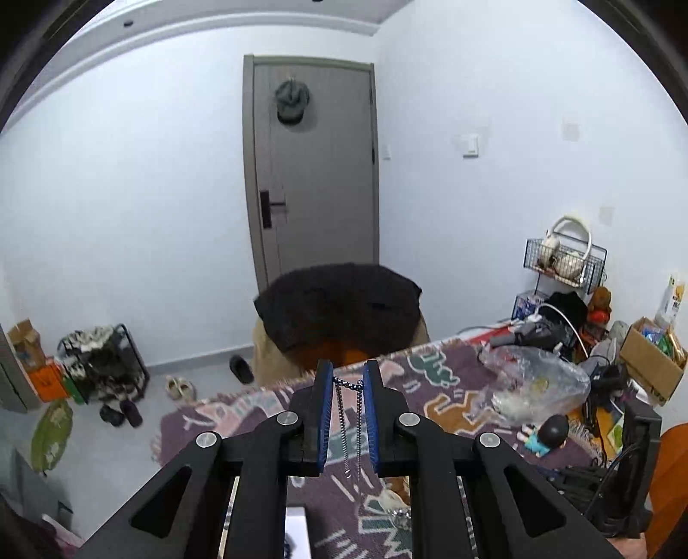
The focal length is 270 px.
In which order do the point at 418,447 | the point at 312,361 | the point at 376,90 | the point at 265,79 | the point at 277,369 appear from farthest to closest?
the point at 376,90
the point at 265,79
the point at 312,361
the point at 277,369
the point at 418,447

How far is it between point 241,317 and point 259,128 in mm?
1228

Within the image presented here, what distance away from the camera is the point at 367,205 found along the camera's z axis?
1.752 meters

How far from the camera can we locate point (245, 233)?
1.512m

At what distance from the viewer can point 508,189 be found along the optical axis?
0.827 meters

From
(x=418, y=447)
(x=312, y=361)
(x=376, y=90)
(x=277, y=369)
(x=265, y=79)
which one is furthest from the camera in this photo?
(x=376, y=90)

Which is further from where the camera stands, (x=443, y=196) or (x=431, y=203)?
(x=431, y=203)

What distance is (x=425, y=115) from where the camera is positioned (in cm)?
110.2

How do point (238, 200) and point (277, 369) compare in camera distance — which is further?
point (238, 200)

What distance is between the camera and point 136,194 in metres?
1.114

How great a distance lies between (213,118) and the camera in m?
1.138

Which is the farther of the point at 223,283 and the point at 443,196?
the point at 223,283

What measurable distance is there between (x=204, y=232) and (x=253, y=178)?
44.0cm

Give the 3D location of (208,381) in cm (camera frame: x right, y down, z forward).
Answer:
(-93.3, 55.6, 156.3)

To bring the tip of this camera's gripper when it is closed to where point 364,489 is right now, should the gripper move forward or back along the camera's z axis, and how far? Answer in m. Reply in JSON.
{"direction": "forward", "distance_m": 0.214}

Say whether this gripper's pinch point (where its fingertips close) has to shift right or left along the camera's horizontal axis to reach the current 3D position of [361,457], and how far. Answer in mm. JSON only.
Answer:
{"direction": "right", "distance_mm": 26}

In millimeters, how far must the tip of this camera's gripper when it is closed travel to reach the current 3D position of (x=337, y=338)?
627

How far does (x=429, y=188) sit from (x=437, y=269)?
0.437 metres

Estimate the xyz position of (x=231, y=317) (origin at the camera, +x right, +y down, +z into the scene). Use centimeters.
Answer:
(-77.6, 12.7, 167.9)

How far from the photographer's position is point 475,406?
44.7 cm

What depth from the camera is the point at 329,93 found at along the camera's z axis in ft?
4.321

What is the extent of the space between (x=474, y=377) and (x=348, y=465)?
1.188 ft

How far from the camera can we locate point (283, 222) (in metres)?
1.573

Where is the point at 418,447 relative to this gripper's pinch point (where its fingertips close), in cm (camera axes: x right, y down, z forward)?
(2.1, 0.7, -6.6)

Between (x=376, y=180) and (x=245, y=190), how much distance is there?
34.69 inches

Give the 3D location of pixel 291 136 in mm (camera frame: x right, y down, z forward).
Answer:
(-334, -987, 1365)

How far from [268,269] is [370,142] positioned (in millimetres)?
1097
